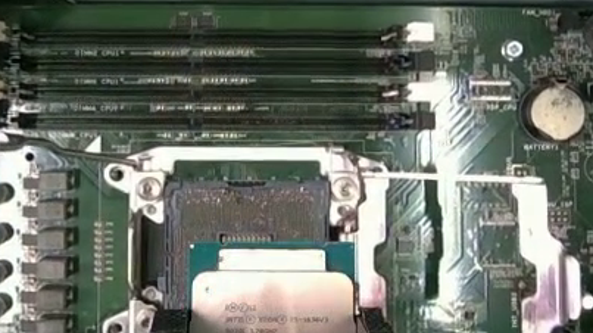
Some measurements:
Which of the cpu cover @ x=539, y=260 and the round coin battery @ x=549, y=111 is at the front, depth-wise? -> cpu cover
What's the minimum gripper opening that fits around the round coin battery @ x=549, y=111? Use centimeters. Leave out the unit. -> 2.3
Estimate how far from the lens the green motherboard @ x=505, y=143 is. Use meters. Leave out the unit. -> 0.215
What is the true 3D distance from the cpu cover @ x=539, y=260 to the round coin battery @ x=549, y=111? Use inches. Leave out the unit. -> 2.6
